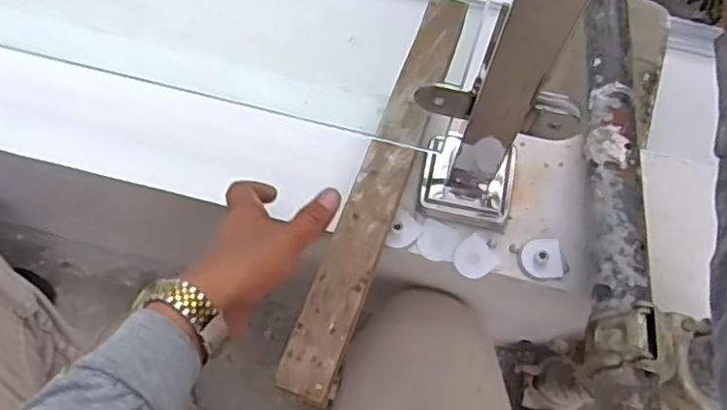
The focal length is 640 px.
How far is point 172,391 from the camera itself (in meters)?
0.38

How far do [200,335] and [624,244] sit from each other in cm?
34.3

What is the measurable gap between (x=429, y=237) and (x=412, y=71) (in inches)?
6.09

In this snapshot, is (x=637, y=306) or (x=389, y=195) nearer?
(x=637, y=306)

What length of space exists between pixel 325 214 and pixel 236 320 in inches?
4.06

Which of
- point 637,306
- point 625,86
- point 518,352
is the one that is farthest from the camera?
point 518,352

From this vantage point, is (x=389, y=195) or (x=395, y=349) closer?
(x=389, y=195)

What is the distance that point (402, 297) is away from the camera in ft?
2.20

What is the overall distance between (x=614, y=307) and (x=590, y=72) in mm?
255

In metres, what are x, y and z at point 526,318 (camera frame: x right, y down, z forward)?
(0.201, 0.140, 0.789)

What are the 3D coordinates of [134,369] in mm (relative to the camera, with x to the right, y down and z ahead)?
(-127, 92, 361)

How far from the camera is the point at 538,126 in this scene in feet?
1.56

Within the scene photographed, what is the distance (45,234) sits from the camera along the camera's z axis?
88.3 cm

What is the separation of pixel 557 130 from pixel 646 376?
0.647ft

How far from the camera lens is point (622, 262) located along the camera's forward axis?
20.46 inches

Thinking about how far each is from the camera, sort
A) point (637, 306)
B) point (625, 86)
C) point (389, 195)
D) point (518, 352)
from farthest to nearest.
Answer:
point (518, 352) > point (625, 86) > point (389, 195) > point (637, 306)

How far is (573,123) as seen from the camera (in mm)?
469

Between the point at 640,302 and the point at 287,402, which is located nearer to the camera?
the point at 640,302

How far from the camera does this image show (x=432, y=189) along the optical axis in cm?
58.9

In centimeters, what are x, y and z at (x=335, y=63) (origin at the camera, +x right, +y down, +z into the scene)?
(-4.8, -24.9, 113.0)

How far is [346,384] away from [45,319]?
26.3 centimetres

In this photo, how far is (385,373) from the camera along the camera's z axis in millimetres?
591

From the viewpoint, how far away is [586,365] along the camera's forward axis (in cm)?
50.8
